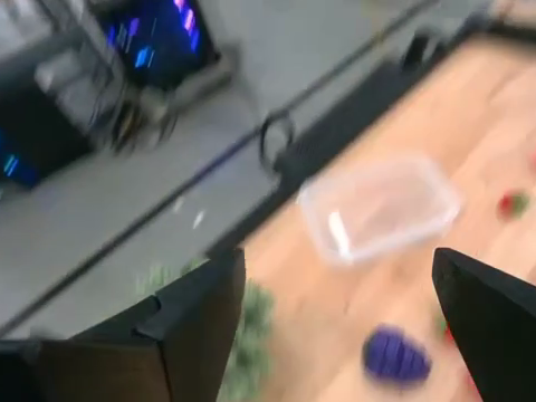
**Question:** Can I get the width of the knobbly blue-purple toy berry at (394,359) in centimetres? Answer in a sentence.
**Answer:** Side to side, the width of the knobbly blue-purple toy berry at (394,359) is about 5.9 cm.

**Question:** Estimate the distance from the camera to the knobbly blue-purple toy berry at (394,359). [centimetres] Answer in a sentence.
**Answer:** The range from the camera to the knobbly blue-purple toy berry at (394,359) is 32.5 cm.

